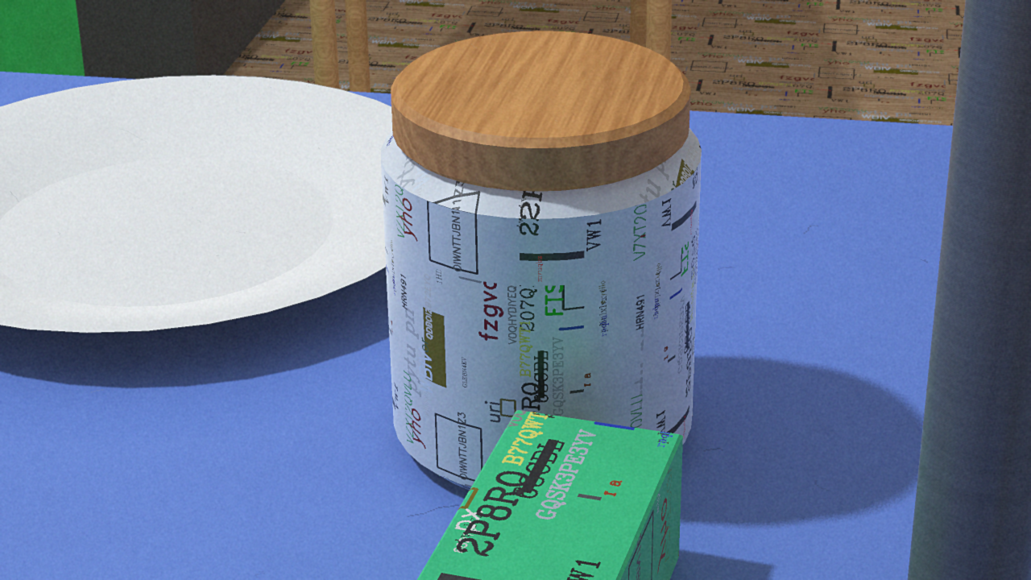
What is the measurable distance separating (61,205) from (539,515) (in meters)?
0.307

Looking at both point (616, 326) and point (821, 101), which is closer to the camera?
point (616, 326)

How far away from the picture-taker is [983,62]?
1.005 ft

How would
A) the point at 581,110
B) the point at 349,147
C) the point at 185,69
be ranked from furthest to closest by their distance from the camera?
1. the point at 185,69
2. the point at 349,147
3. the point at 581,110

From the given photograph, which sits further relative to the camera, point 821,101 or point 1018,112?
point 821,101

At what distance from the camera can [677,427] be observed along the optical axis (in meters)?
0.550

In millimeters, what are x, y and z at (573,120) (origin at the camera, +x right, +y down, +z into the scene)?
(15, -44, 500)

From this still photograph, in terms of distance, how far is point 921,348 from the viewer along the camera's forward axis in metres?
0.617

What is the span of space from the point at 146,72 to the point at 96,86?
2000mm

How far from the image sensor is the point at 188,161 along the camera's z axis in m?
0.742

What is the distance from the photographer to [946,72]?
2.808m

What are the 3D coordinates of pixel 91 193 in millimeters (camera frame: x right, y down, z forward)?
(-156, -35, 717)

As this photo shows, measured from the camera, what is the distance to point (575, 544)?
45.7cm

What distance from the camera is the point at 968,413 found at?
33.3 centimetres

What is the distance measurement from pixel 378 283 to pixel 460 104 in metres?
0.160

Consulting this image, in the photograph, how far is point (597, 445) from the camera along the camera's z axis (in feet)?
1.626

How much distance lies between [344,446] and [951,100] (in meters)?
2.267
